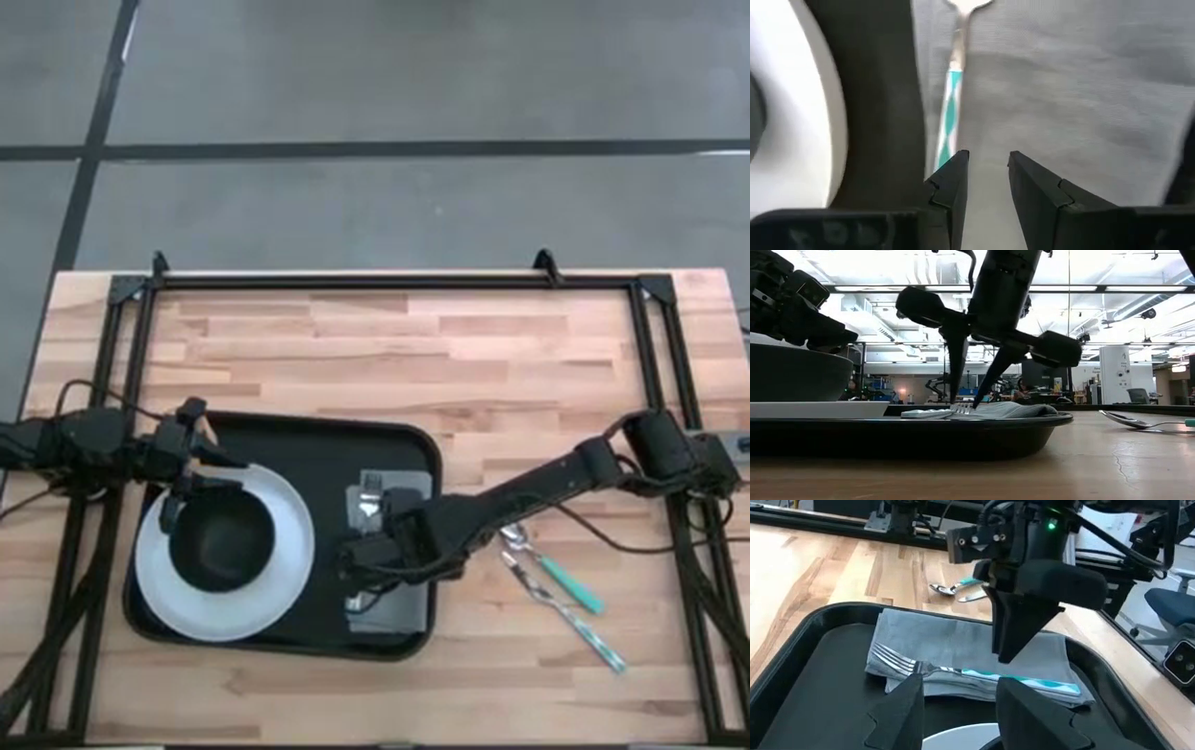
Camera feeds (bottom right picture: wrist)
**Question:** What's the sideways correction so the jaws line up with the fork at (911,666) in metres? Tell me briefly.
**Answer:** 0.033m left.

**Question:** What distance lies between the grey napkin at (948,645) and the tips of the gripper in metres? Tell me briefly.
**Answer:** Something like 0.259m.

